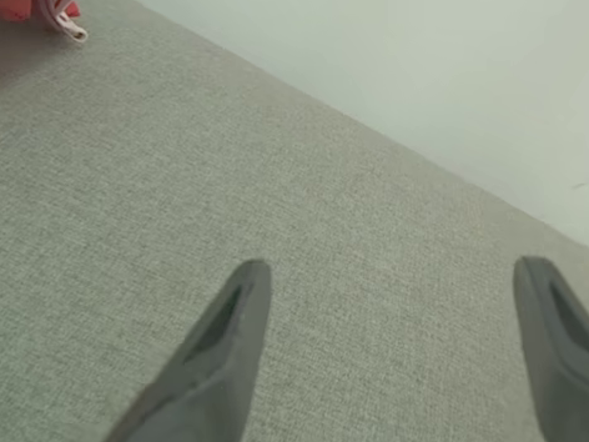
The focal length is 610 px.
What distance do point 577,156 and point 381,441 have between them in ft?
1.607

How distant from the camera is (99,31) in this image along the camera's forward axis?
413 millimetres

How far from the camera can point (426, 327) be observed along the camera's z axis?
292 mm

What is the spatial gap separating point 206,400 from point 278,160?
29.1cm

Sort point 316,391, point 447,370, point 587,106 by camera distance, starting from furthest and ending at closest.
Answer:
1. point 587,106
2. point 447,370
3. point 316,391

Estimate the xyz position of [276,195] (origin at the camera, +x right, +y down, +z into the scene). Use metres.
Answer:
(-0.009, -0.013, 0.333)

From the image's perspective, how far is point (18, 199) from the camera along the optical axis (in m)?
0.263

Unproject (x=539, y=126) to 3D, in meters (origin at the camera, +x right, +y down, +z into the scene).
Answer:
(0.256, -0.099, 0.609)

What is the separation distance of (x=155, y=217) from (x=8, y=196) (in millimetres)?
58

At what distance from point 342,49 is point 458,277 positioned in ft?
1.153

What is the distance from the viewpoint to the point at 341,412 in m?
0.237

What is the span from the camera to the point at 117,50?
15.86 inches

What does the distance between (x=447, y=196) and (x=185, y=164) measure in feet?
0.632

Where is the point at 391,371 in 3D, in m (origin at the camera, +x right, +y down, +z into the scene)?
(0.043, 0.067, 0.262)

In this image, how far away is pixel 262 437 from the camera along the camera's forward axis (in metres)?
0.218

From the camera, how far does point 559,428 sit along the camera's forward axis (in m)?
0.082

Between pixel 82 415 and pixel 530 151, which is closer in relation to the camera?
pixel 82 415

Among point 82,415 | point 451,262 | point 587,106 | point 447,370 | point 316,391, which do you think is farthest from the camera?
point 587,106

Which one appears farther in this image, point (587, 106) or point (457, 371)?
point (587, 106)

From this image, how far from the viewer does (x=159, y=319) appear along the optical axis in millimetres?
241

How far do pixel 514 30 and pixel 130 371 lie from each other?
0.505 m

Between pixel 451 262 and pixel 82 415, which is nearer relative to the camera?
pixel 82 415

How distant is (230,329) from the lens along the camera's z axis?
92mm
